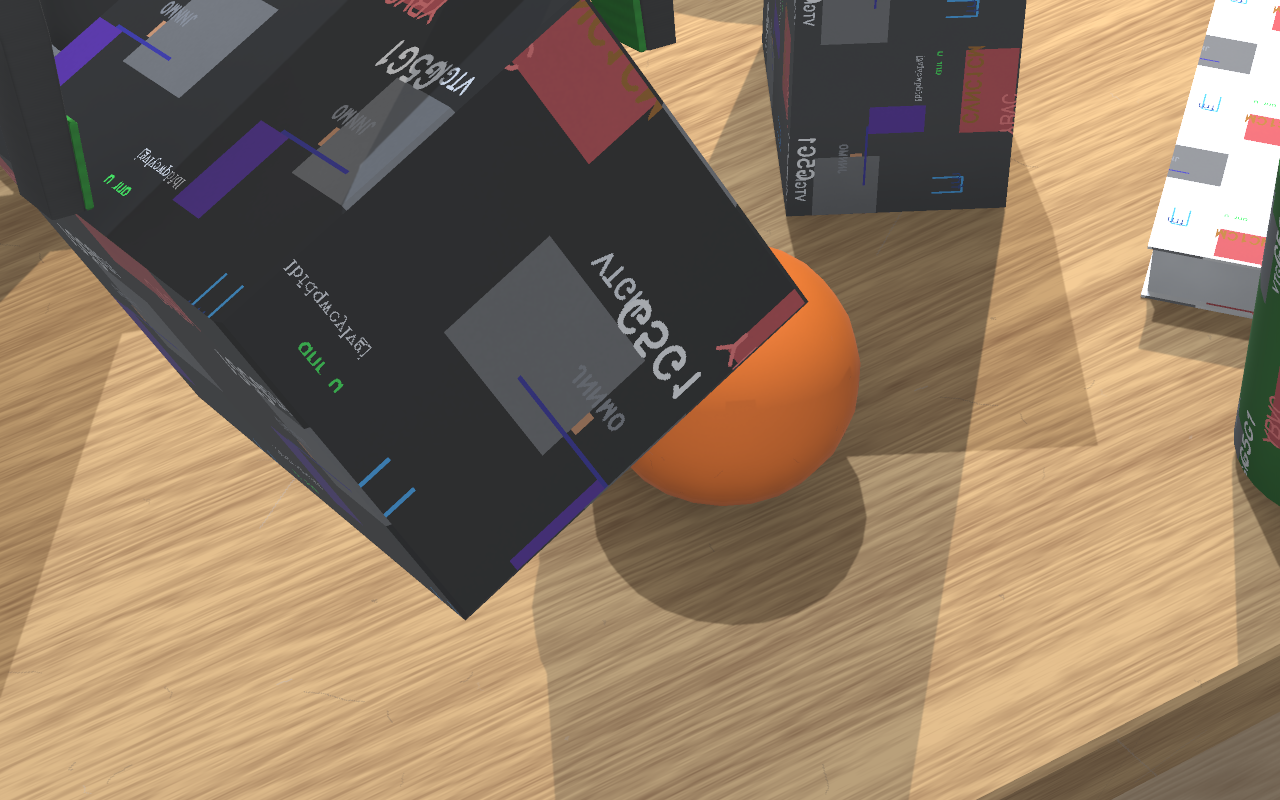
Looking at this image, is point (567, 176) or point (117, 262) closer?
point (567, 176)

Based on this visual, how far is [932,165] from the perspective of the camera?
1.14 m

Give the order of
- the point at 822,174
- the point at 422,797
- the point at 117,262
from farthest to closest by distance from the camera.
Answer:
the point at 822,174 > the point at 422,797 > the point at 117,262

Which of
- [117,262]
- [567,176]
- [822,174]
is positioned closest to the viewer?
[567,176]

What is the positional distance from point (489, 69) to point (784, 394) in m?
0.45

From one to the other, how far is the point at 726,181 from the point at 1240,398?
0.18 metres

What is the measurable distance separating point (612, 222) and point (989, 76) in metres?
0.54

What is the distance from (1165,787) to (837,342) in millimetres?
797

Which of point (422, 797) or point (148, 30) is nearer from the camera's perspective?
point (148, 30)

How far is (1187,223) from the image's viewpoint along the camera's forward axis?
1.12 m

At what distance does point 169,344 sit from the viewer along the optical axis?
0.67m

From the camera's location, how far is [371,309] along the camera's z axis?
0.58m

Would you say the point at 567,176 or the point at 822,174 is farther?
the point at 822,174

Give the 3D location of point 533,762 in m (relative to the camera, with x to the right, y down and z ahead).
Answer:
(-0.028, 0.094, 1.003)

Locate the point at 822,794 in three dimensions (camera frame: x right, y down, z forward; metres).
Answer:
(0.047, 0.101, 0.996)

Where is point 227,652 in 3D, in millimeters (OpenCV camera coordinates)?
(-110, 67, 1028)

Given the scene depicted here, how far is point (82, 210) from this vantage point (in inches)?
23.87

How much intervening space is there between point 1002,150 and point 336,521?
229mm

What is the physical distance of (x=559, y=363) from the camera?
593mm

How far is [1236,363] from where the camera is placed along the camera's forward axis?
1107 mm

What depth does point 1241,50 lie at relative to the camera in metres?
1.17

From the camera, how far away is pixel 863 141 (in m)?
1.13

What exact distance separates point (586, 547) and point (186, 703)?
0.12 meters
